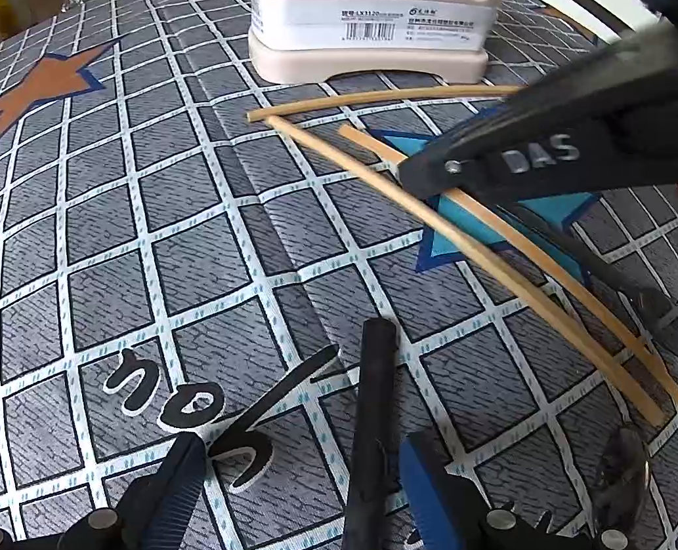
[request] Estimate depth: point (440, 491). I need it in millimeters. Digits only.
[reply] 79
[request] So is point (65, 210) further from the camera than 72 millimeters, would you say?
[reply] Yes.
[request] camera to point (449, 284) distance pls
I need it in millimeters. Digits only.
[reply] 155
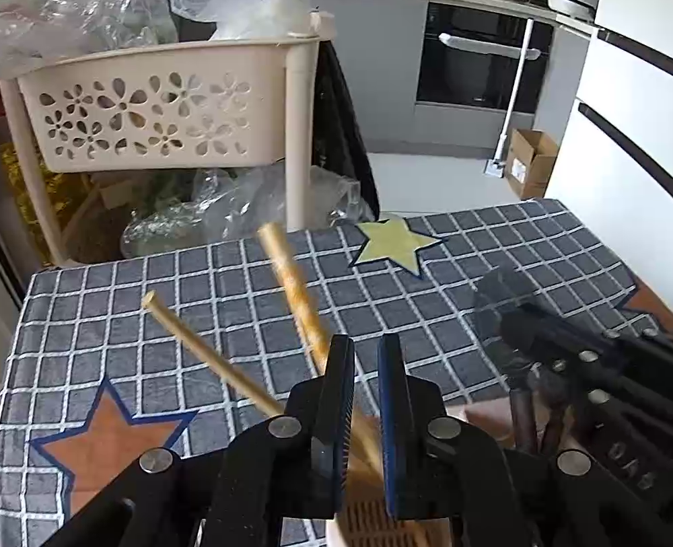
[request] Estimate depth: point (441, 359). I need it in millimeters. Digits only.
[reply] 369
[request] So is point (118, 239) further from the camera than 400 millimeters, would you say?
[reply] Yes.
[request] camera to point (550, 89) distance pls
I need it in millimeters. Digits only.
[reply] 1552
